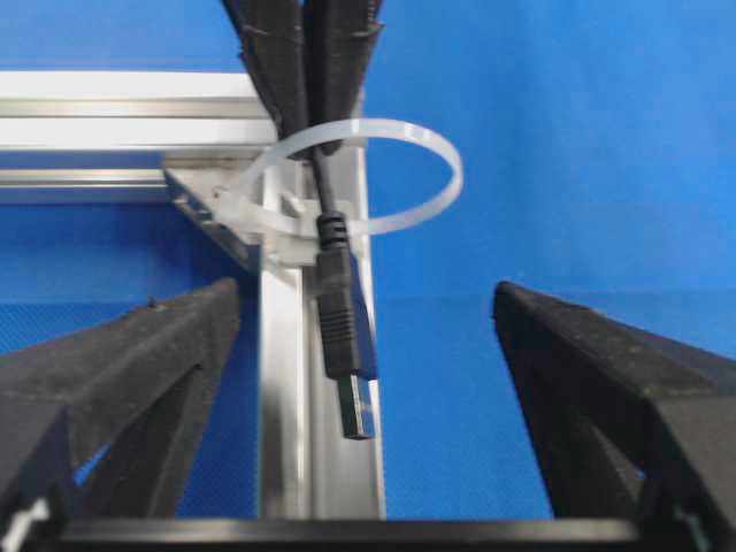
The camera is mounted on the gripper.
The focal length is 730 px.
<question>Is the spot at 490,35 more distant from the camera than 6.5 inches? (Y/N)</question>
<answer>Y</answer>
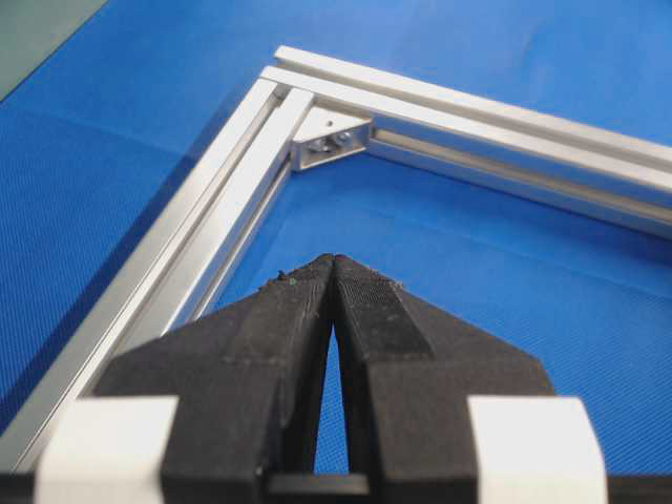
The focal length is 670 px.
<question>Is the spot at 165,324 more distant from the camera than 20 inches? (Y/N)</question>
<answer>N</answer>
